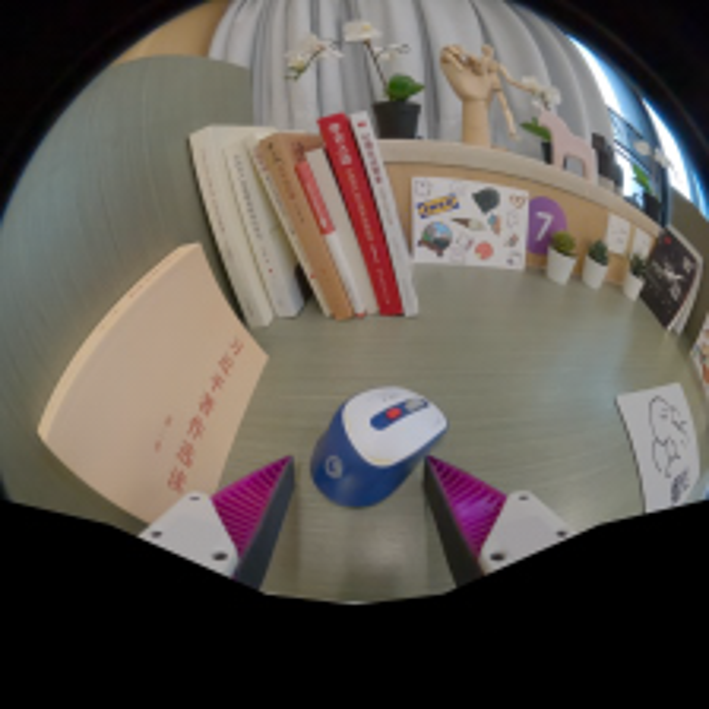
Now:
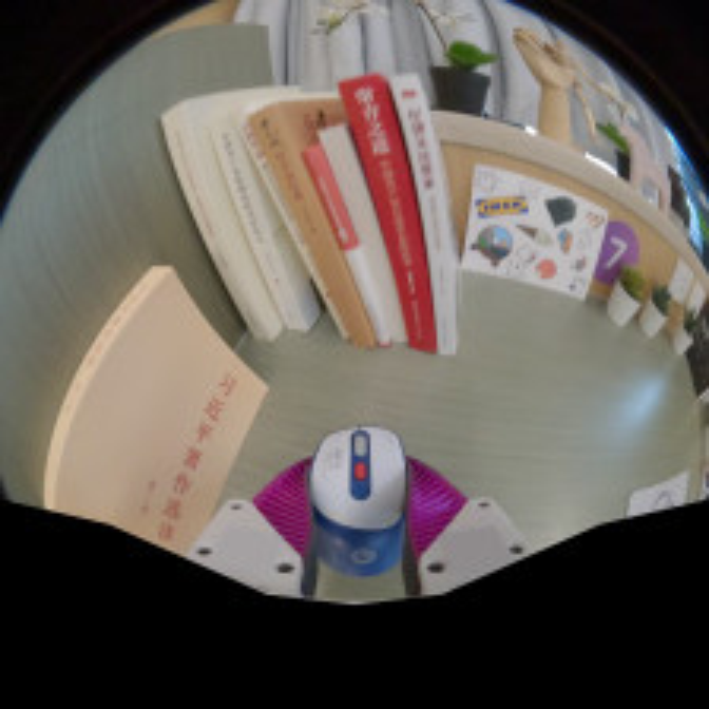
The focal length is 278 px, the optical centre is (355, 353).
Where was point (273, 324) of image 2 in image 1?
[267, 312]
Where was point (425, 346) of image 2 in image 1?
[393, 310]
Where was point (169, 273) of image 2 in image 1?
[196, 248]
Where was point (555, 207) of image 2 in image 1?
[481, 198]
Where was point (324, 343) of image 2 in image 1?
[311, 322]
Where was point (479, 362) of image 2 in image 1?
[439, 317]
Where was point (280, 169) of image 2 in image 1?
[279, 178]
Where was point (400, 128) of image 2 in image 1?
[357, 146]
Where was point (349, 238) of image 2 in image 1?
[327, 225]
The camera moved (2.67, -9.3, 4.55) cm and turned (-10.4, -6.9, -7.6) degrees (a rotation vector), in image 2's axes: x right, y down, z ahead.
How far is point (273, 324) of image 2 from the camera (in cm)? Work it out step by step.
Same point in image 1: (267, 312)
Lens distortion: small
Without the rotation = (267, 312) rotated by (10.4, 6.9, 7.6) degrees = (309, 251)
Parallax in y = 251 - 324 = -73 px
Pixels from centre = 251 - 353 = -102 px
Depth = (focal length * move down - pixels from centre * move ahead) / parallax = (278 * (-9.3) - (-102) * 4.55) / (-73) = (-2585.4 - (-464.1)) / (-73) = -2121.3 / (-73) = 29.1 cm
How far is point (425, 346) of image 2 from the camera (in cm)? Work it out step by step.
Same point in image 1: (393, 310)
Lens distortion: small
Without the rotation = (393, 310) rotated by (10.4, 6.9, 7.6) degrees = (440, 263)
Parallax in y = 263 - 346 = -83 px
Pixels from centre = 263 - 353 = -90 px
Depth = (focal length * move down - pixels from centre * move ahead) / parallax = (278 * (-9.3) - (-90) * 4.55) / (-83) = (-2585.4 - (-409.5)) / (-83) = -2175.9 / (-83) = 26.2 cm
